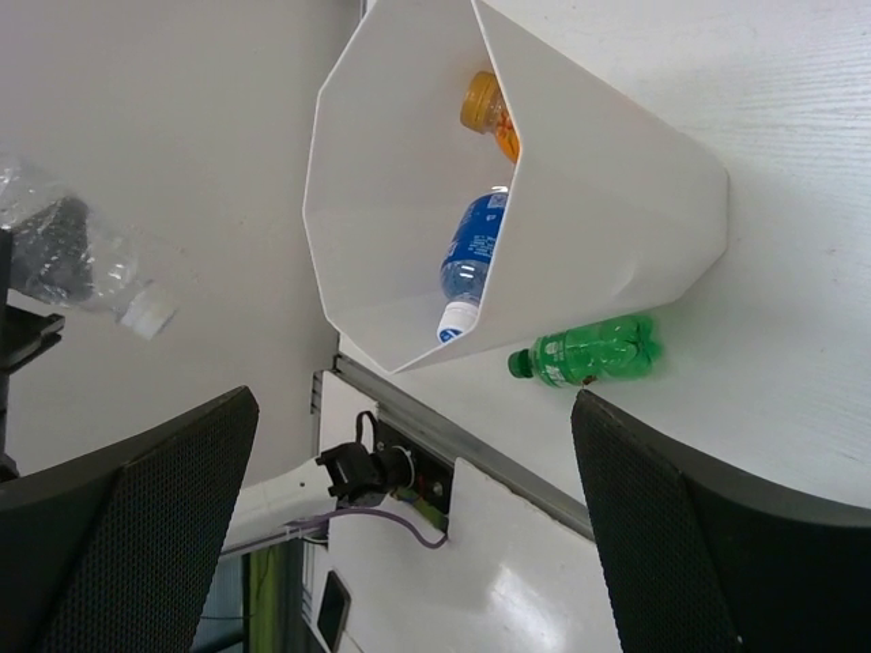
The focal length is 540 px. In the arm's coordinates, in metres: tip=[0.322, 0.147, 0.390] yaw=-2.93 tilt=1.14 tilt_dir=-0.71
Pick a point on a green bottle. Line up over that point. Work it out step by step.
Green bottle: pixel (592, 350)
Going straight down, the gripper lands at: (842, 336)
Offset right in the image: about -0.177 m
Offset up in the image: about -0.022 m
Image right, in the arm's axes = (cos(yaw), sin(yaw)) = (cos(-2.93), sin(-2.93)) = (-0.978, -0.210)
Image up, in the arm's axes = (-sin(yaw), cos(yaw)) = (0.210, -0.978)
Move = offset right * image right + offset up * image up = -0.177 * (-0.978, -0.210) + (-0.022) * (0.210, -0.978) = (0.168, 0.059) m
Target = tip + move = (0.322, 0.147) + (0.168, 0.059) = (0.490, 0.206) m
Length of the move = sqrt(0.168^2 + 0.059^2) = 0.178 m
Lined up to begin with (within 0.02 m)? 0.178 >= 0.02, so no
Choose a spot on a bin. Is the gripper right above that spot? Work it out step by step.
Bin: pixel (613, 204)
Going straight down, the gripper lands at: (842, 336)
Offset right in the image: about -0.060 m
Offset up in the image: about 0.078 m
Image right, in the arm's axes = (cos(yaw), sin(yaw)) = (cos(-2.93), sin(-2.93)) = (-0.978, -0.210)
Image up, in the arm's axes = (-sin(yaw), cos(yaw)) = (0.210, -0.978)
Move = offset right * image right + offset up * image up = -0.060 * (-0.978, -0.210) + 0.078 * (0.210, -0.978) = (0.075, -0.064) m
Target = tip + move = (0.322, 0.147) + (0.075, -0.064) = (0.397, 0.083) m
Length of the move = sqrt(0.075^2 + (-0.064)^2) = 0.099 m
Lined up (within 0.02 m)? 0.099 >= 0.02, so no
